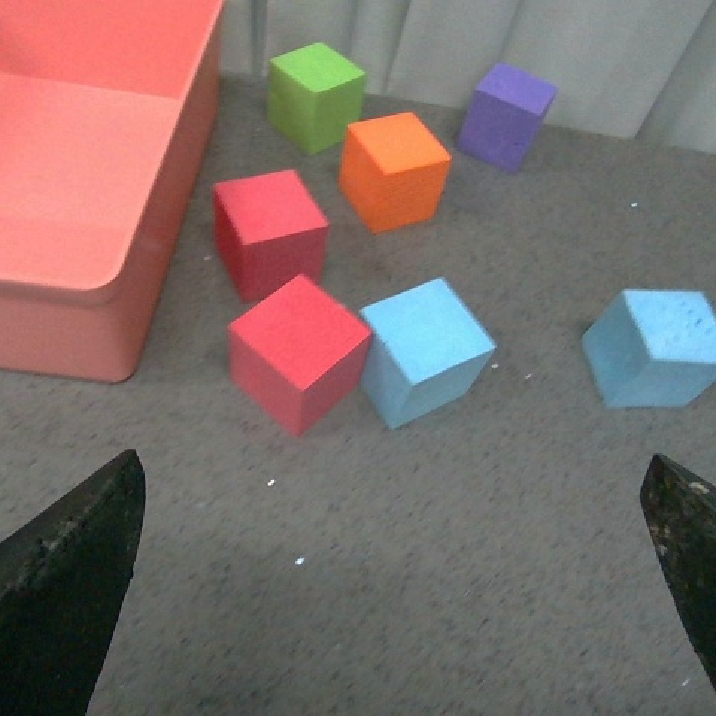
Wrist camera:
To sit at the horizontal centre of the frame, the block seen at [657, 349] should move left.
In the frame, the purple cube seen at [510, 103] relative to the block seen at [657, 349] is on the left.
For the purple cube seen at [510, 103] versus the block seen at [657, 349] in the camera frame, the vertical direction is up.
